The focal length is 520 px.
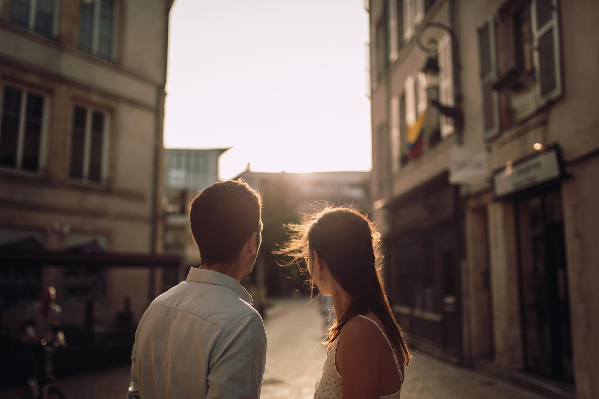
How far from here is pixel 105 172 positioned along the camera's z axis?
52.6 feet

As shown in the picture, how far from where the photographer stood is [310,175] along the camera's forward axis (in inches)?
2653

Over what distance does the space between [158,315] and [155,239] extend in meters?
16.1

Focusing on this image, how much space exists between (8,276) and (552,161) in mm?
12857

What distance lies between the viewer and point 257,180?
6000 cm

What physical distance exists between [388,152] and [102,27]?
32.3 ft

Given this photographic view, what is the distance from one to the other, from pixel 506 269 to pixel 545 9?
13.8 feet

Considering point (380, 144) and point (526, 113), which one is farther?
point (380, 144)

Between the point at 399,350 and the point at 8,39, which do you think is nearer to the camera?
the point at 399,350

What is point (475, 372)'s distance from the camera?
972 centimetres

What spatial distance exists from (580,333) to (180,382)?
6.39 metres

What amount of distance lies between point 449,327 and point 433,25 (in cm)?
648

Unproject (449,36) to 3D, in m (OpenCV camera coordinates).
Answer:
(3.35, -3.63, 11.63)

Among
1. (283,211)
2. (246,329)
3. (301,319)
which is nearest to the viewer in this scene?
(246,329)

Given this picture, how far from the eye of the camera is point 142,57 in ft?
57.4

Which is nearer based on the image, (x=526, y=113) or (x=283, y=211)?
(x=526, y=113)

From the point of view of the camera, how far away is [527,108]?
8570 millimetres

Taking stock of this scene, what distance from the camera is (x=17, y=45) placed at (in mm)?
13664

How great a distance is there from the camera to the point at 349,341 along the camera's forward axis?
1.87 metres

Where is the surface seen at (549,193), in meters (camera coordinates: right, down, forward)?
(3.87, -0.10, 8.06)

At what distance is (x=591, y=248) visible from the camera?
6523 mm

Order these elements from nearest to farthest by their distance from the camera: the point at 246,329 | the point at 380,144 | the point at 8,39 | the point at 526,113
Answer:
the point at 246,329 < the point at 526,113 < the point at 8,39 < the point at 380,144

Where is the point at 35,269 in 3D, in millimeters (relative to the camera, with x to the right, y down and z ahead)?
(-7126, 1902, 14070)
